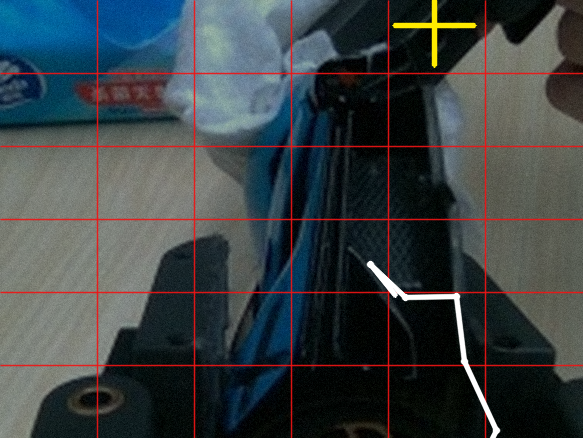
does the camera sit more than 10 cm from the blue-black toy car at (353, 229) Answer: No
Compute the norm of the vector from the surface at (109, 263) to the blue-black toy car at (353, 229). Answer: Around 19.7 cm
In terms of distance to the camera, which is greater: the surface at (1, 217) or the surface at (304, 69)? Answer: The surface at (1, 217)
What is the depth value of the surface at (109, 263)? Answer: Around 26.0 cm
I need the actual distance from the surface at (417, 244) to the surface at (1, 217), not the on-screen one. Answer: Around 24.2 cm
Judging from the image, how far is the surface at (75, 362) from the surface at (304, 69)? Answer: Around 16.4 cm
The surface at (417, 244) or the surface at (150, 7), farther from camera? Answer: The surface at (150, 7)
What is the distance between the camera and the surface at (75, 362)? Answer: Around 22.8 cm
